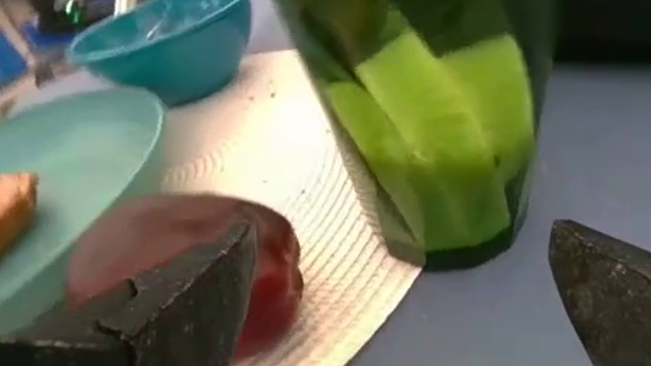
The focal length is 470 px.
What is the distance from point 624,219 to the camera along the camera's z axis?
0.17 metres

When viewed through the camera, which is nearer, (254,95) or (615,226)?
(615,226)

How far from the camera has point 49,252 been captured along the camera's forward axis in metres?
0.25

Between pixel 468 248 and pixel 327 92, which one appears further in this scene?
pixel 468 248

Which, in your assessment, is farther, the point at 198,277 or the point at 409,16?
the point at 409,16

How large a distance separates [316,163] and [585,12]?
0.16 meters

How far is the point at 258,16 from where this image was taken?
0.54 metres

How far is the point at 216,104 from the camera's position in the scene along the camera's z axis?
0.36 meters

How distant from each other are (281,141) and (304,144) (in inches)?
0.74

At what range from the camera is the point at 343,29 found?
12.2 cm

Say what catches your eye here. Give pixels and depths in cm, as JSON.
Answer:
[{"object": "fruit", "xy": [274, 274], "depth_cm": 15.5}]

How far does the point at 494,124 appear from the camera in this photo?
137 millimetres

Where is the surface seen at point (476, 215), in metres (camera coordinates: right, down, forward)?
(0.052, 0.011, 0.159)

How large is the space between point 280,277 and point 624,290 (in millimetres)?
103

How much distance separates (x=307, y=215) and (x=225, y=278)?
0.14 metres

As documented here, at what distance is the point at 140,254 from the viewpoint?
0.16 m

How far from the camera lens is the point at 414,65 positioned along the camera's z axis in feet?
0.40

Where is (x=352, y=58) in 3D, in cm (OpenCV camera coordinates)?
(0.8, -3.5, 12.8)
